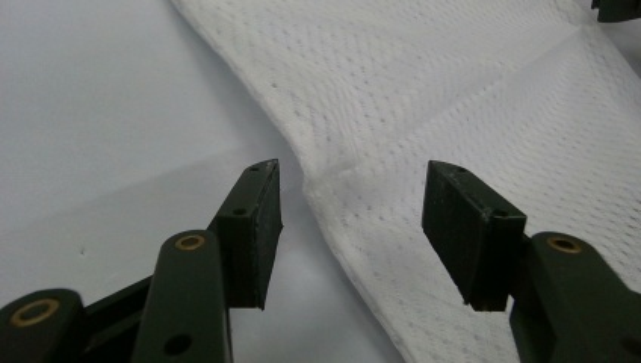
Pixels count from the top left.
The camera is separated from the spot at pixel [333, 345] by 117mm.
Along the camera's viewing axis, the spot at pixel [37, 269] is 98mm out.
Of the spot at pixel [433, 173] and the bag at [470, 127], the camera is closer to the spot at pixel [433, 173].
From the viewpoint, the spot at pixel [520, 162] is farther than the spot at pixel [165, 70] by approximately 49mm.
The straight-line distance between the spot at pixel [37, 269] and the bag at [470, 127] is 195mm.
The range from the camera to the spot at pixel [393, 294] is 130mm.
